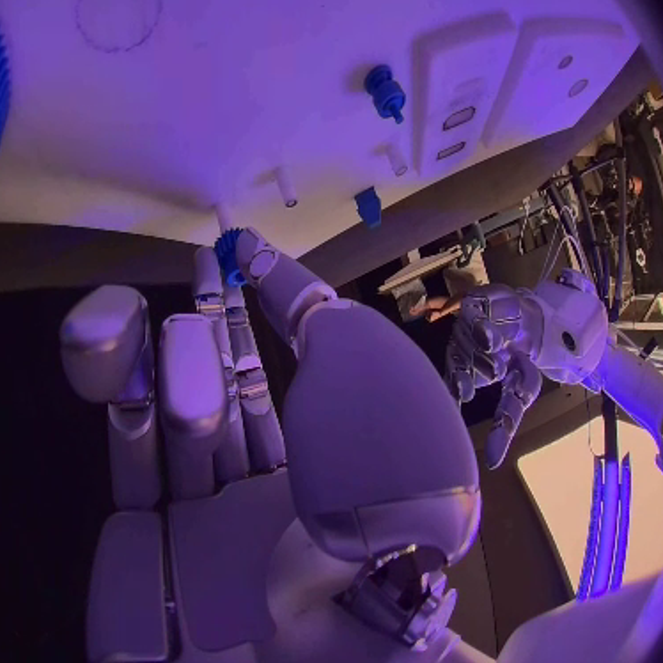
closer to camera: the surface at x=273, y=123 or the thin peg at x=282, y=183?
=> The surface at x=273, y=123.
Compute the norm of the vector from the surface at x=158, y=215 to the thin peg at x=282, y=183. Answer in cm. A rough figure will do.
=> ~7 centimetres.
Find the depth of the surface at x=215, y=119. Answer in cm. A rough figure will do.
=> ~7 centimetres.
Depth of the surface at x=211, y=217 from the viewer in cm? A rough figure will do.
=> ~13 centimetres.
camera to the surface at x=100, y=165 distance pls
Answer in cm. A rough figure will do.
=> ~5 centimetres.
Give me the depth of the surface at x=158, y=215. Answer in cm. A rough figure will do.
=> ~10 centimetres.
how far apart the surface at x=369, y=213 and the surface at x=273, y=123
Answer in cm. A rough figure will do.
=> ~11 centimetres.
